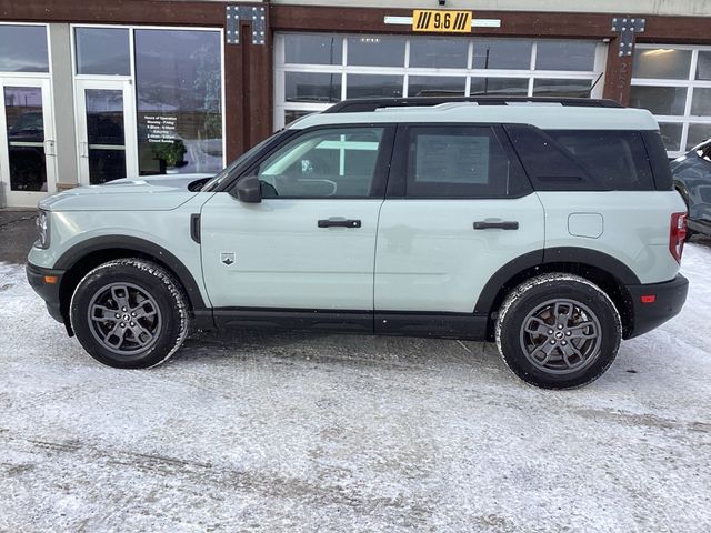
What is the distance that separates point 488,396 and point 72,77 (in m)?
10.1

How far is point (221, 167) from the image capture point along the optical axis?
11.4 m

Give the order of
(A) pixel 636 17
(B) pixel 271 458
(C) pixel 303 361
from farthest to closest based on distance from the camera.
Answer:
1. (A) pixel 636 17
2. (C) pixel 303 361
3. (B) pixel 271 458

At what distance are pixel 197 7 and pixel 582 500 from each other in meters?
10.3

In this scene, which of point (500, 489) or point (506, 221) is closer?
point (500, 489)

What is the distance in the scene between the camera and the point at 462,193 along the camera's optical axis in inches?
157

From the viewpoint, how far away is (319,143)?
4.16m

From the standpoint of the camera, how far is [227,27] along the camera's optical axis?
35.1 ft

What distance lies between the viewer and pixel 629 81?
440 inches

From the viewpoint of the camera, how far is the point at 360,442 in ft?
11.0

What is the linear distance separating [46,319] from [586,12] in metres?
10.1

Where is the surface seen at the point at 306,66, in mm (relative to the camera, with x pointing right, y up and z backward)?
(-920, 3730, -11336)

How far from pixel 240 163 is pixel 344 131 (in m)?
0.75

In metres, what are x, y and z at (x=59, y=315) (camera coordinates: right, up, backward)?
(-2.08, -0.35, -4.28)

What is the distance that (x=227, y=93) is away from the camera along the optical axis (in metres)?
11.0

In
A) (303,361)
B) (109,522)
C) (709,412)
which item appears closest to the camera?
(109,522)

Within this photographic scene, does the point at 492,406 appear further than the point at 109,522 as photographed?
Yes

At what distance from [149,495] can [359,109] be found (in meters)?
2.78

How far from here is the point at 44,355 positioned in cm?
451

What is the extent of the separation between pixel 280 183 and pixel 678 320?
402 centimetres

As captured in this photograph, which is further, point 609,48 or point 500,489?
point 609,48

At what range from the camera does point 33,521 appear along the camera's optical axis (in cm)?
262

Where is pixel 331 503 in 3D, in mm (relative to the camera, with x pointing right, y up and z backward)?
(-110, -1088, -2797)
